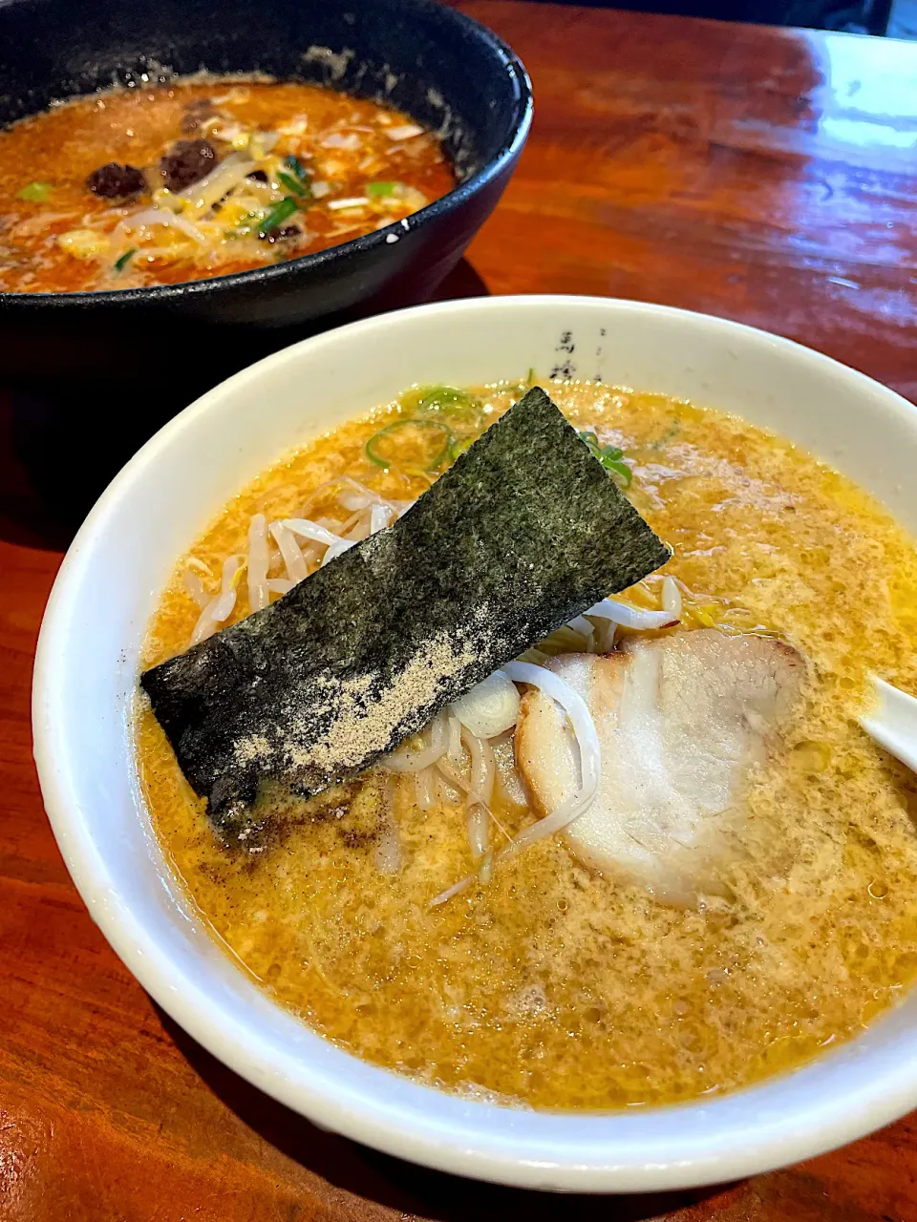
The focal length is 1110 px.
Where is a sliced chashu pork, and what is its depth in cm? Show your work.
Position in the image: (663, 751)
Endpoints: (577, 854), (758, 637)
Size in the image = sqrt((758 - 577)^2 + (854 - 637)^2) = 283 px
Real size: about 6.1 cm
Distance from the camera = focal length * real size / size in the image = 1110 * 6.1 / 283 = 23.9 cm
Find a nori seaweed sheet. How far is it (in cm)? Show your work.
Position in the image: (401, 619)
Endpoints: (184, 772), (607, 475)
Size in the image = sqrt((607 - 184)^2 + (772 - 475)^2) = 517 px
Real size: about 11.0 cm
Distance from the camera = focal length * real size / size in the image = 1110 * 11.0 / 517 = 23.6 cm
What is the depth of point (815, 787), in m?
0.236
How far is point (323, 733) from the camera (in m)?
0.236
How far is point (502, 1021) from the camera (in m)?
0.211
